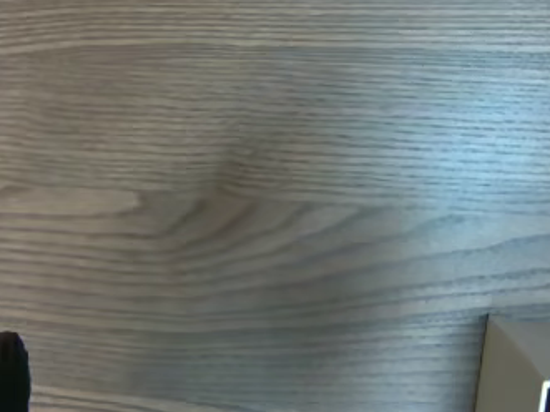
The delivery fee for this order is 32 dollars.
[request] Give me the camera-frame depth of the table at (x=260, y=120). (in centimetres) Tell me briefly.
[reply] Roughly 31.1 centimeters.
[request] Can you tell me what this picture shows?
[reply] It shows a mostly bare, greyish-brown wood-grain surface, with part of a grey-beige boxy object and a bit of something black at the lower edges.
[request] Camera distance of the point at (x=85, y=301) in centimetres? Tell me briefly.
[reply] Looks like 33.5 centimeters.
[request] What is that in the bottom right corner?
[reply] Part of a grey-beige, box-like object
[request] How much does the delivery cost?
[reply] 32 dollars
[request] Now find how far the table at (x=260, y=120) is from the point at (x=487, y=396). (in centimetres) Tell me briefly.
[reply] Around 19.2 centimeters.
